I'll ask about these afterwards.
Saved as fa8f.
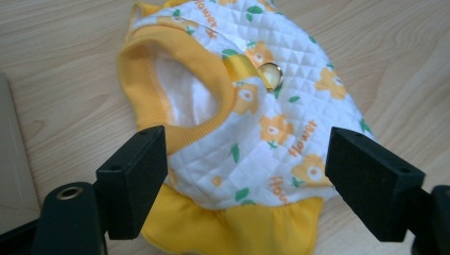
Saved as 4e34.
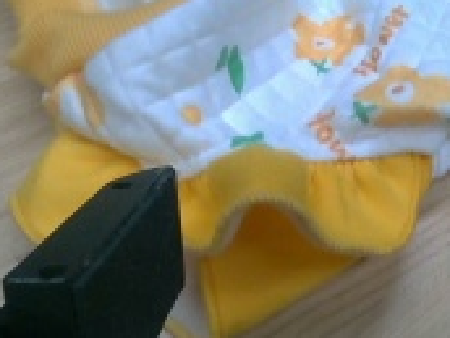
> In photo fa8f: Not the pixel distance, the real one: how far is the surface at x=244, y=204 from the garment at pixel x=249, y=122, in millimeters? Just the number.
51
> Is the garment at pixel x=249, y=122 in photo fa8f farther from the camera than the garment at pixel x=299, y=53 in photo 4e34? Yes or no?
no
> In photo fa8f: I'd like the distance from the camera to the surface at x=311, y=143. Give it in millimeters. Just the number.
151
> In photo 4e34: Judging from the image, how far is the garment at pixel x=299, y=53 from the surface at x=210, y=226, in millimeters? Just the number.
82
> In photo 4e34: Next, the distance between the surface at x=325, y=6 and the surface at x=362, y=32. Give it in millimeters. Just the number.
28
